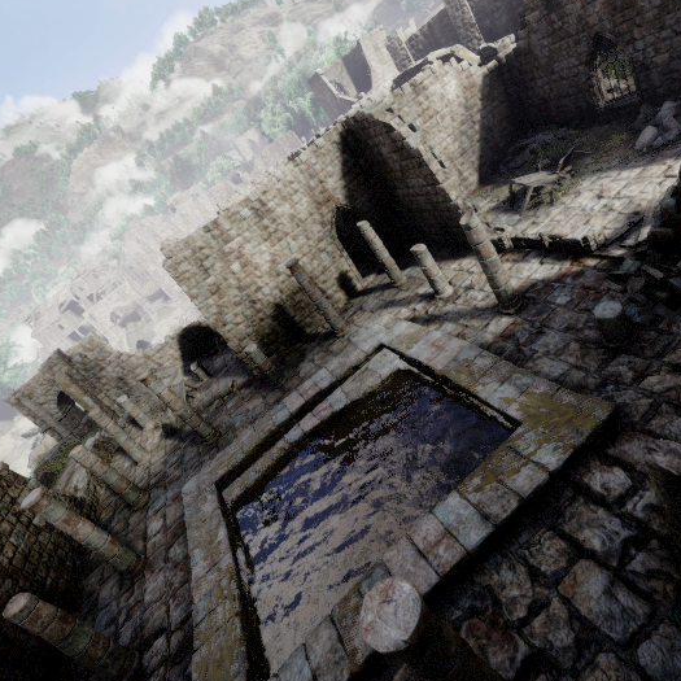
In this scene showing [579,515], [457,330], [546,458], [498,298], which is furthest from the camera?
[457,330]

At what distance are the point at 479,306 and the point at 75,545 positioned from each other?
17.1m

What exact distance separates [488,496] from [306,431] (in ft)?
24.9

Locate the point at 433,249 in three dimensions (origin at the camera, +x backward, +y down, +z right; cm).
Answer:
(-1946, -438, 448)

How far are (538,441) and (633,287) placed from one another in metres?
5.14

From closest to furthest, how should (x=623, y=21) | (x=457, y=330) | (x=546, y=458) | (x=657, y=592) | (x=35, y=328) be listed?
(x=657, y=592) < (x=546, y=458) < (x=457, y=330) < (x=623, y=21) < (x=35, y=328)

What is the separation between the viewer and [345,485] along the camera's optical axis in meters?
11.6

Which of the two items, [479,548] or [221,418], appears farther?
[221,418]

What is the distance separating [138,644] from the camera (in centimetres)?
1141

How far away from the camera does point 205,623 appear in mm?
10151

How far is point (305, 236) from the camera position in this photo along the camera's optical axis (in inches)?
770

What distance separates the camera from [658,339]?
8.92 meters

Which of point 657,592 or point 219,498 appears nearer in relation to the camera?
point 657,592

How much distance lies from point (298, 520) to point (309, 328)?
417 inches

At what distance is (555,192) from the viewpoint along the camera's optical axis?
1685cm

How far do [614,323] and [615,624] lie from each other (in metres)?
5.73

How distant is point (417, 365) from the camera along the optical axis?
1301 cm

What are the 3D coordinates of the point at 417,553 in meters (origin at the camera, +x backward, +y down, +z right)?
(-8.12, 4.02, 1.47)

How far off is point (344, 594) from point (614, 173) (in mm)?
16900

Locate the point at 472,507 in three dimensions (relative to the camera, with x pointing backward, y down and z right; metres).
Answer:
(-8.14, 3.20, 2.56)

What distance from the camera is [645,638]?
572cm

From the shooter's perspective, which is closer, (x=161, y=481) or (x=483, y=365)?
(x=483, y=365)

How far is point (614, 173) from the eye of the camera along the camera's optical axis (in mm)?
15266
